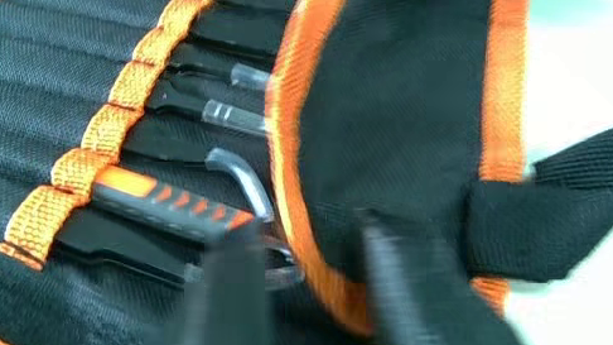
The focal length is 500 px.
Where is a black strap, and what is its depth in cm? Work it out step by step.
Location: (532, 229)
Edge pixels: (535, 164), (574, 264)
Apparent size = √((574 - 535)² + (264 - 164)²) = 107 px
Actual size ≈ 2.2 cm
Distance from the camera = focal length × actual size / apparent size = 500 × 2.2 / 107 = 10.3 cm
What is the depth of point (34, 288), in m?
0.09
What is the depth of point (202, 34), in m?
0.15
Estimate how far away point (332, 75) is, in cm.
11.7
